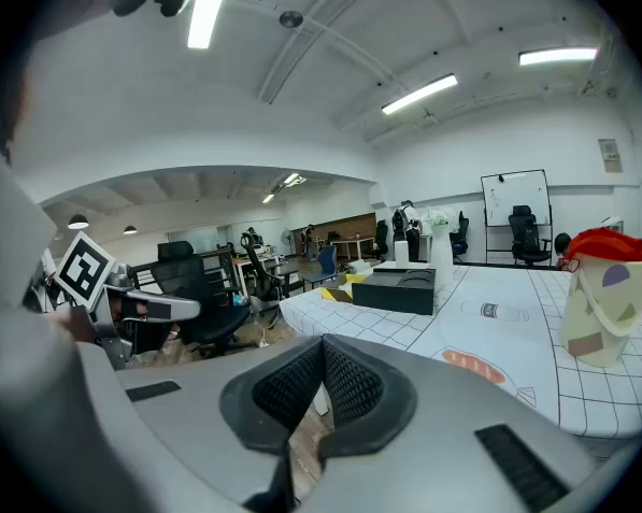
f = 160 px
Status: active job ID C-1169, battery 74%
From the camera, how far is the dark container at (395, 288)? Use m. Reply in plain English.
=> Looks like 0.44 m.
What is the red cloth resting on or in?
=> The cream-coloured basket
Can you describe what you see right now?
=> You see your gripper in front of a table with a white tiled pattern holding a black box and a cream basket with a red cloth, in a bright room with office chairs, desks and a whiteboard.
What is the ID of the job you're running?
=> C-1169
